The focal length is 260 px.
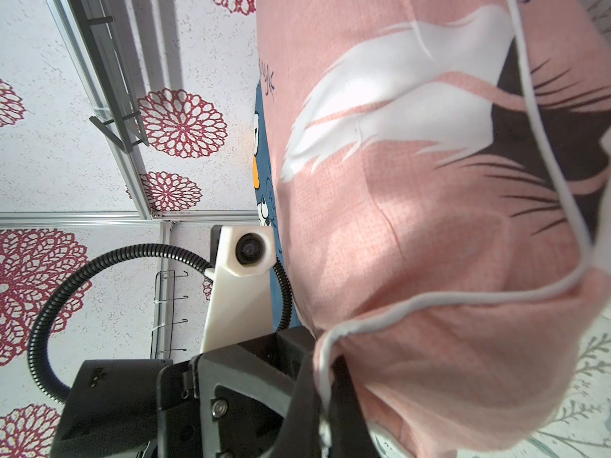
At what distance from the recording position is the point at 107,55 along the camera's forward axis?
0.401m

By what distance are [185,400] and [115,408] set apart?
0.199 feet

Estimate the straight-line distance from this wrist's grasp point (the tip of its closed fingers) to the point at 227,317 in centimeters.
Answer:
9.2

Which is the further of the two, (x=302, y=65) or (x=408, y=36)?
(x=302, y=65)

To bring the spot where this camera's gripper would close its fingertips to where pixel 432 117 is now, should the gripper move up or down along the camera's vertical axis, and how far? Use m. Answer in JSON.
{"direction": "up", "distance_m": 0.090}

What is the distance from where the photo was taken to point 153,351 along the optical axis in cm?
77.0

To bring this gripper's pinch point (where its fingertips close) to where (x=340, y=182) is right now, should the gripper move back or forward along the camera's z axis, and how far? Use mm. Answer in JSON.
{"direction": "forward", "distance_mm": 20}

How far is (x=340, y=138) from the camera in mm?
119

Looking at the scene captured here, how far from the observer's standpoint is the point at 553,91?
0.293 ft

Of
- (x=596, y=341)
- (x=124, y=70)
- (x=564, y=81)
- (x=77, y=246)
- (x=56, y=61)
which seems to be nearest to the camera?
(x=564, y=81)

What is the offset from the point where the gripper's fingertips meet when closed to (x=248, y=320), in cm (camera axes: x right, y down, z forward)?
(-4.5, 0.7, 7.7)

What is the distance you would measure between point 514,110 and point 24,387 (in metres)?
1.046

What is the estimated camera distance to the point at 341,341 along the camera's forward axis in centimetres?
8.5

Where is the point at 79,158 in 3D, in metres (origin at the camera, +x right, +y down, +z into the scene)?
(-0.581, -0.170, 0.708)

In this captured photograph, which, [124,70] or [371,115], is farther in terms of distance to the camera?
[124,70]

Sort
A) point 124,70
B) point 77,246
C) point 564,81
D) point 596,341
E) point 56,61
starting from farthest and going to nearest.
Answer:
point 77,246
point 56,61
point 124,70
point 596,341
point 564,81

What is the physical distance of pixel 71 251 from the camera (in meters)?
0.856

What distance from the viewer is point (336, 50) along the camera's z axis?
125 mm

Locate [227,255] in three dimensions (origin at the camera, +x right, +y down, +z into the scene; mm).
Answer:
(-49, 15, 166)

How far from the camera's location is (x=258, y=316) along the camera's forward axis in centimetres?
17.5

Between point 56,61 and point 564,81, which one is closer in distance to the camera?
point 564,81

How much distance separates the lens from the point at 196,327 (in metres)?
0.831

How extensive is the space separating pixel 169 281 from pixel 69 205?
0.368 meters

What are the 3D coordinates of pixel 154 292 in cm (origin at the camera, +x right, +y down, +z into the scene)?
(-47.4, 18.6, 85.6)

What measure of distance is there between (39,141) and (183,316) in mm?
542

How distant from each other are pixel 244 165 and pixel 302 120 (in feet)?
2.359
